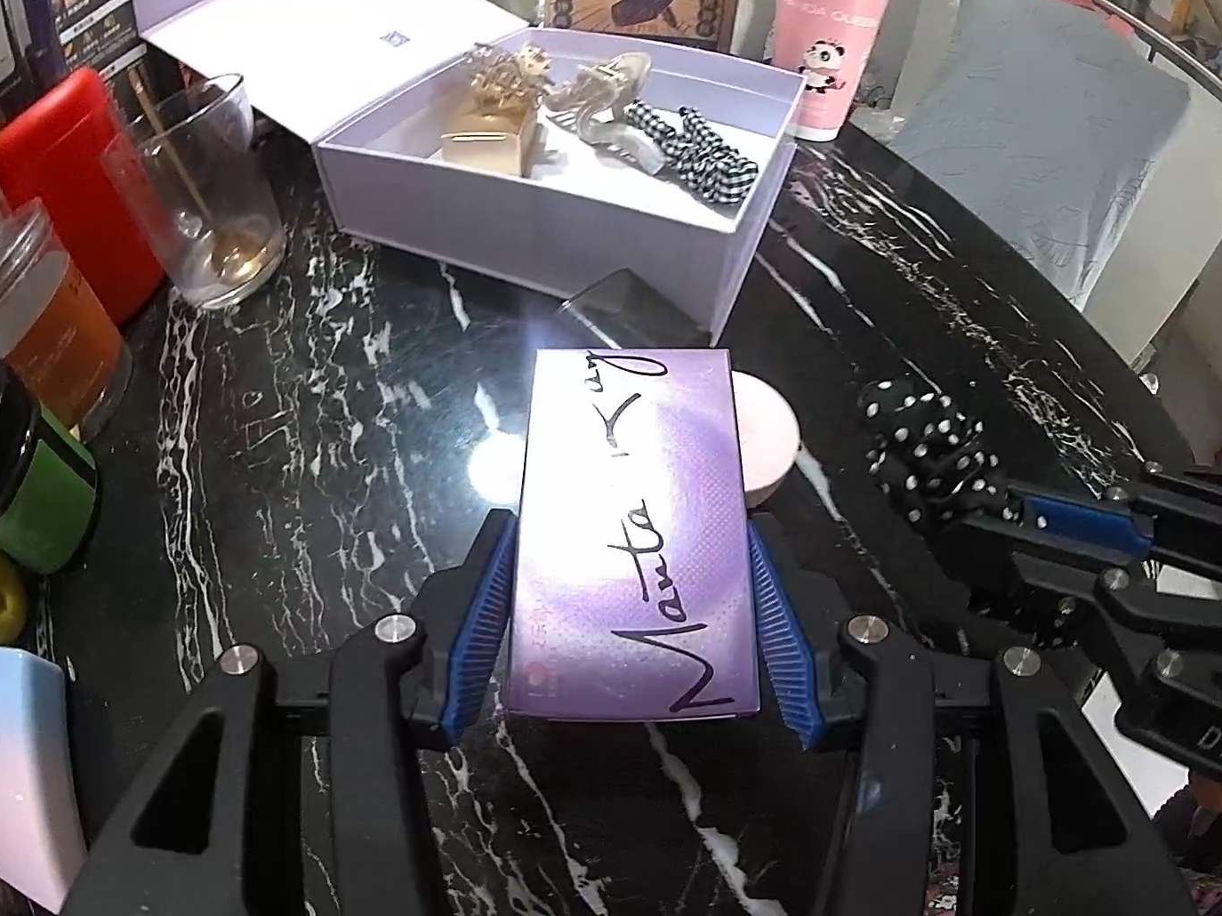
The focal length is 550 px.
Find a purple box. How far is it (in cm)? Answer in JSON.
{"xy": [635, 621], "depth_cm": 10.0}
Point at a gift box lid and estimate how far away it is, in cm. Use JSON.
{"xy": [324, 23], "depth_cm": 27.1}
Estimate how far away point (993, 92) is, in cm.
62.9
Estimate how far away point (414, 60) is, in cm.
28.8
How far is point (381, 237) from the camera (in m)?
0.27
